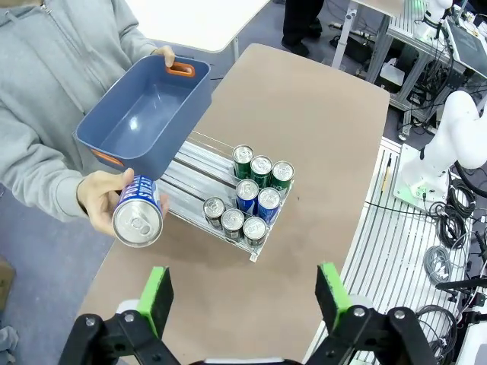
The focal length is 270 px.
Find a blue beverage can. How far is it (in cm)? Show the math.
Location: (269, 197)
Edge pixels: (258, 206), (278, 206)
Apparent span = 278 − 258 = 20 px
Real span ≈ 4.5 cm
Depth = focal length × real span ÷ apparent span = 270 × 4.5 ÷ 20 = 60.8 cm
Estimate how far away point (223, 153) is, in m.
0.81
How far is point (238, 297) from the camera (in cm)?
65.0
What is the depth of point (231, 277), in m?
0.67
